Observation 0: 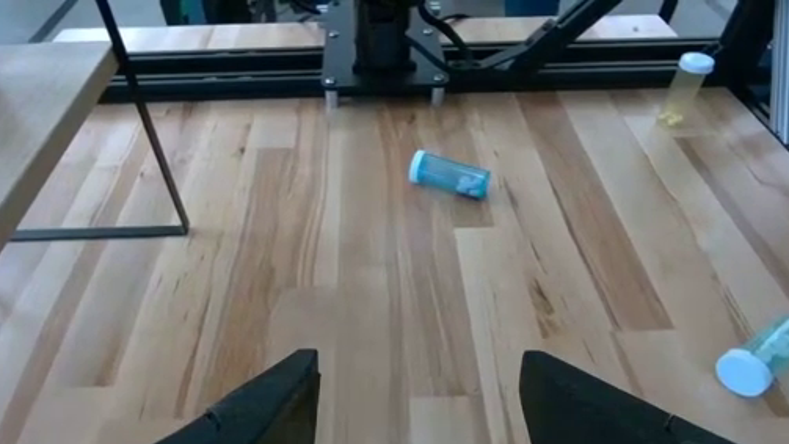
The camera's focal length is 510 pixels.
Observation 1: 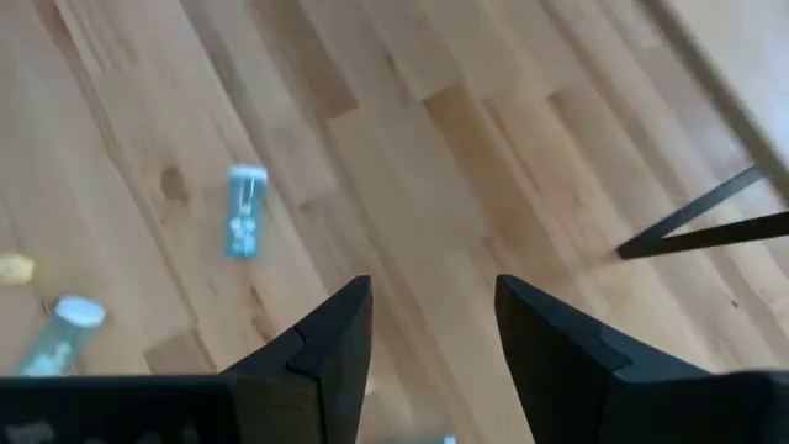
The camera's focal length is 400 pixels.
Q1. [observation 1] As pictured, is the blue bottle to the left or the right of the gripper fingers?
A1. Left

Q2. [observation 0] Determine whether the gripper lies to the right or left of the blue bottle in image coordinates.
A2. Left

